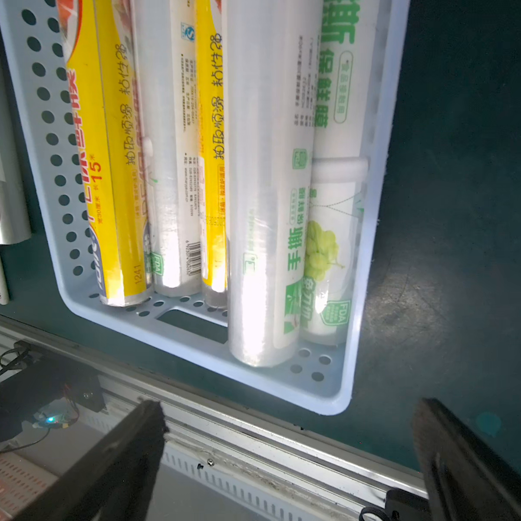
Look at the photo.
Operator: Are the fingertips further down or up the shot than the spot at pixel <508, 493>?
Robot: In the shot, the fingertips appear further up.
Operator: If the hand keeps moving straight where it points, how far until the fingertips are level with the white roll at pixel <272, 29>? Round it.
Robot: Close to 0.09 metres.
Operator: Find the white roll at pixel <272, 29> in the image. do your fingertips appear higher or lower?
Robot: In the image, the fingertips appear lower than the white roll at pixel <272, 29>.
